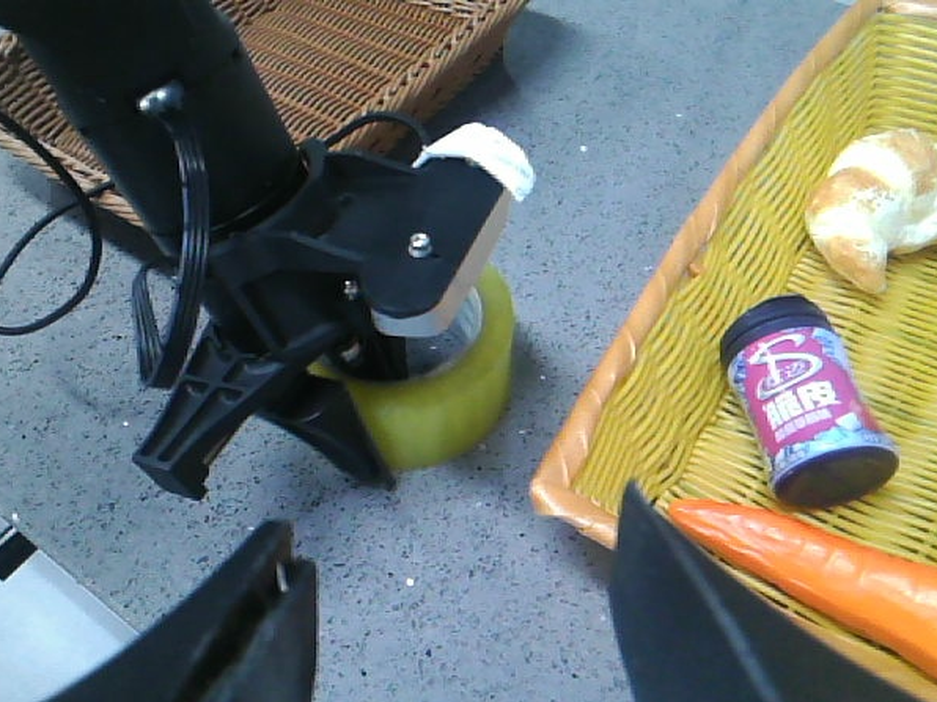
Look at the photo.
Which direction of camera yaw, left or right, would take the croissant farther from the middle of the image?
Left
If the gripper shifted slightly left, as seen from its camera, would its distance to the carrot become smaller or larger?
Larger
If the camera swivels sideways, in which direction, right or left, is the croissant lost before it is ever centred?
Left
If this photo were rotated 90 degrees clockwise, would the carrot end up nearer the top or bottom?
Bottom
